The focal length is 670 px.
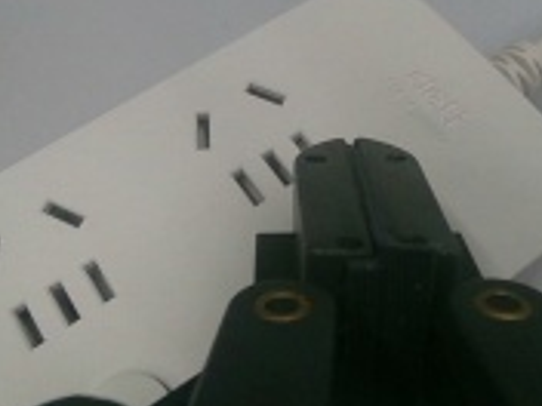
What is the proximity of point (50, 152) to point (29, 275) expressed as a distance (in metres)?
0.023

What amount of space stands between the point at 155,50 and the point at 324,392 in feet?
0.410

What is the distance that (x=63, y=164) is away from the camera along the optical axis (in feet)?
0.395

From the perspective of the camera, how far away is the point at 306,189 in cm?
8.6

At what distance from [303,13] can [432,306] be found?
0.249 ft

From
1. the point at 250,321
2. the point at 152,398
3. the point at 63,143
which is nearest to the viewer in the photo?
the point at 250,321

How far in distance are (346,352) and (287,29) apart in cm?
7.5

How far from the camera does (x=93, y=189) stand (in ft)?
0.387

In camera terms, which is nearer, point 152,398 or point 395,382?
point 395,382

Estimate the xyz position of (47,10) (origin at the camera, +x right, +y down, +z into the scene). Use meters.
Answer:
(-0.059, -0.051, 0.174)

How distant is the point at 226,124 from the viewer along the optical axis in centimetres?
12.2

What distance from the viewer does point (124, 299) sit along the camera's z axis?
0.110 metres

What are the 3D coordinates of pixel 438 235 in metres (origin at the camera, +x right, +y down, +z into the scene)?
(0.019, 0.004, 0.077)

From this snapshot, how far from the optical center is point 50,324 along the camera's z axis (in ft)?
0.356

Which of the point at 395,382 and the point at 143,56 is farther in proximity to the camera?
the point at 143,56

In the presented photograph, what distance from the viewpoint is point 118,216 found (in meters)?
0.116

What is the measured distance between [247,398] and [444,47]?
0.090m

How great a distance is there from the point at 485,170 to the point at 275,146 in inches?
1.46

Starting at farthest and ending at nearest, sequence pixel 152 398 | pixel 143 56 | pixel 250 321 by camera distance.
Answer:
pixel 143 56
pixel 152 398
pixel 250 321

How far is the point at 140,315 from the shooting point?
108mm

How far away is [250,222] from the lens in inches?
4.50

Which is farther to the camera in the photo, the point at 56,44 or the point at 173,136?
the point at 56,44

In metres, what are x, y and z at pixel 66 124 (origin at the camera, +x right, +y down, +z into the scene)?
(-0.049, -0.019, 0.159)
